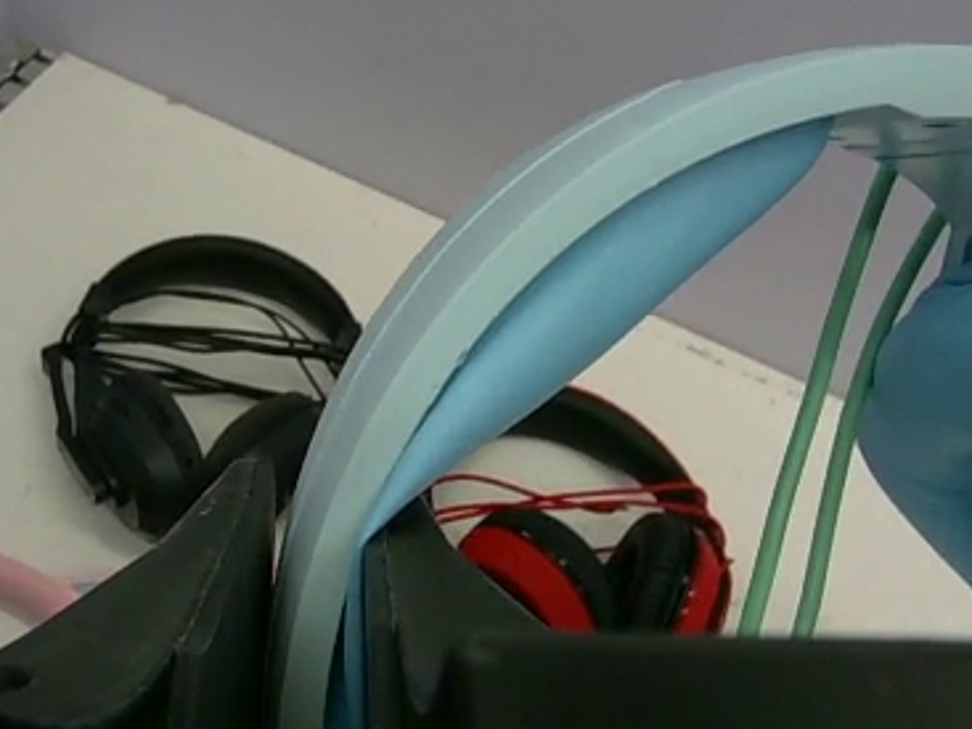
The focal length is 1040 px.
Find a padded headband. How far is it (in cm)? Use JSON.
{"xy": [229, 263], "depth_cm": 61.6}
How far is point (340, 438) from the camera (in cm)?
11.5
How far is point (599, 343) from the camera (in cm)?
12.4
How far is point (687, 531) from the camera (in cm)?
50.7
